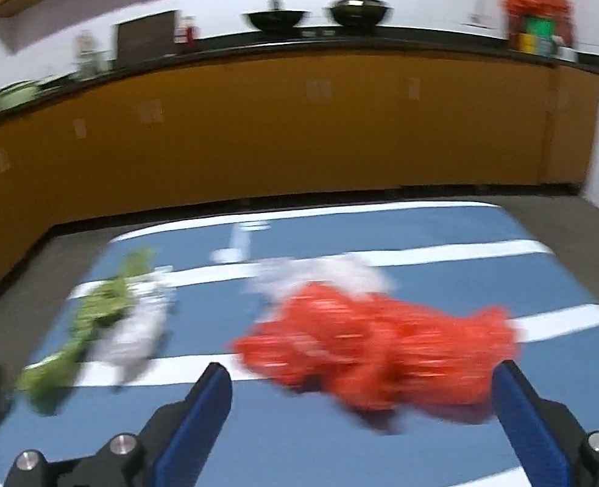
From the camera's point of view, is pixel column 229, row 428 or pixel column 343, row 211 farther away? pixel column 343, row 211
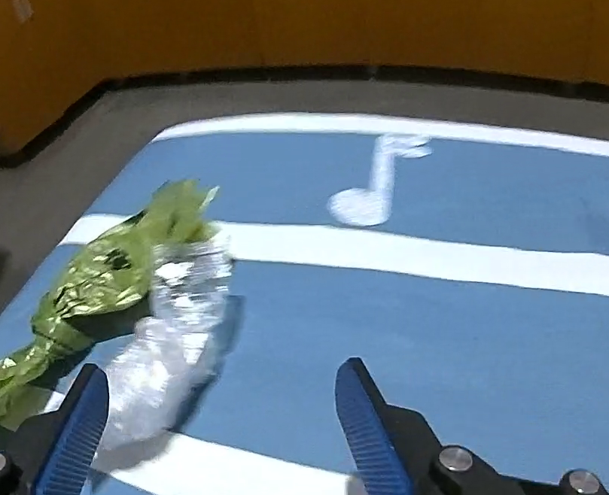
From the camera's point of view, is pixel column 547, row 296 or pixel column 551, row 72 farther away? pixel column 551, row 72
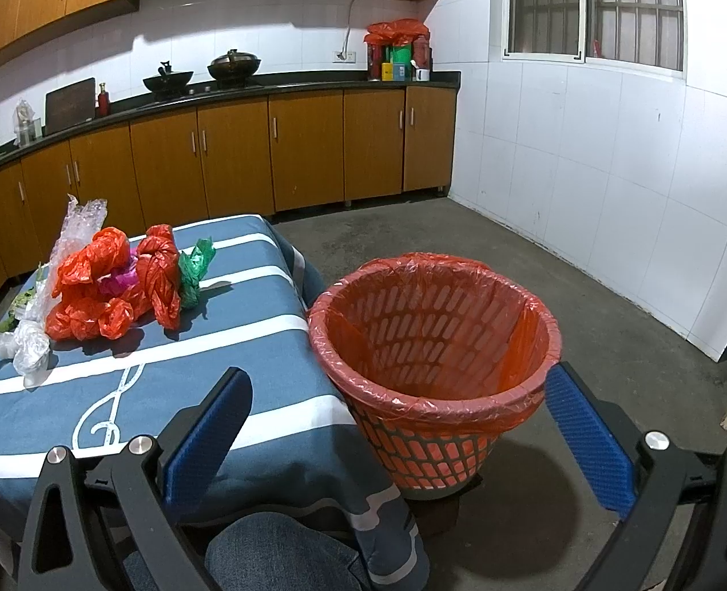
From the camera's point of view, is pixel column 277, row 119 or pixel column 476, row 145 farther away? pixel column 476, row 145
